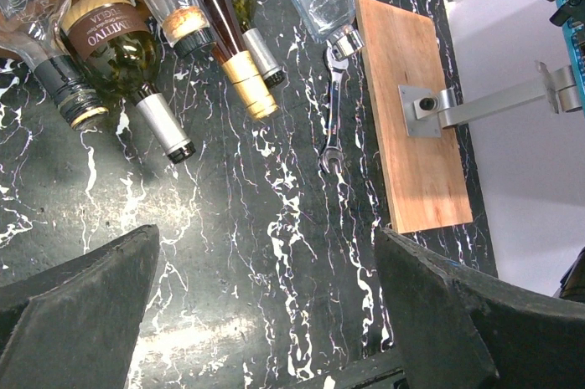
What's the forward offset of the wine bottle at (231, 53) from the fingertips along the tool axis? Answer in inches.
9.2
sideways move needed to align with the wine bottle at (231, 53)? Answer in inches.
left by 1.3
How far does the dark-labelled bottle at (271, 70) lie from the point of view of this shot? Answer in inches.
16.8
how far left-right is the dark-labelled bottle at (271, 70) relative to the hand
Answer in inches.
right by 0.1
